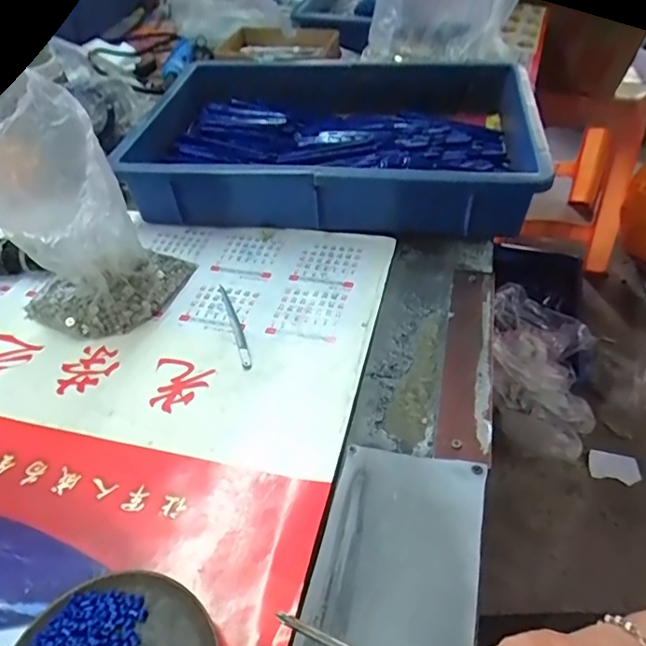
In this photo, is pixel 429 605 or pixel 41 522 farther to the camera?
pixel 41 522

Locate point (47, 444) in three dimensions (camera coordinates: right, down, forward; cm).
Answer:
(-20.4, 9.0, 39.6)

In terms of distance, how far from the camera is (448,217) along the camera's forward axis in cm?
51.3

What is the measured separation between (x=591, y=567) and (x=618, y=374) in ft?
1.47

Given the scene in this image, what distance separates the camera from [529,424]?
103.6 centimetres

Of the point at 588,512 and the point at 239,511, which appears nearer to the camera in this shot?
the point at 239,511

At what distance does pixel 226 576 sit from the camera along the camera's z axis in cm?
32.1

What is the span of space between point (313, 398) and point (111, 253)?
21.3 cm

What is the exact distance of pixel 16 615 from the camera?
1.025 ft

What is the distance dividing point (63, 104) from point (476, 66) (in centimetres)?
50.3

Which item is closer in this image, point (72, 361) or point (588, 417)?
point (72, 361)

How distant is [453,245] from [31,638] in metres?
0.45

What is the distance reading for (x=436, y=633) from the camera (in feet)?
0.92

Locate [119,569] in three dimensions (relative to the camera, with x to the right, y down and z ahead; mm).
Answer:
(-124, 151, 327)

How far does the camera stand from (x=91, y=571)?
327mm

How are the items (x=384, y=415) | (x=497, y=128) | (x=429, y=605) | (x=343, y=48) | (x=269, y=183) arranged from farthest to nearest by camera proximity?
(x=343, y=48) > (x=497, y=128) > (x=269, y=183) > (x=384, y=415) > (x=429, y=605)

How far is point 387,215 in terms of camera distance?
52.2cm

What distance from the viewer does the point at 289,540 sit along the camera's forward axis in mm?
332

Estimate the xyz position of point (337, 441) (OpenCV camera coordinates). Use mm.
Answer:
(10, 84, 379)

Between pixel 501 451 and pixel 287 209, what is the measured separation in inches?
30.12

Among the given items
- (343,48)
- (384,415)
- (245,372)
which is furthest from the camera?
(343,48)

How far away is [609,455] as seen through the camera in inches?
42.71

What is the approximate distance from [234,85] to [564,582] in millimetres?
991
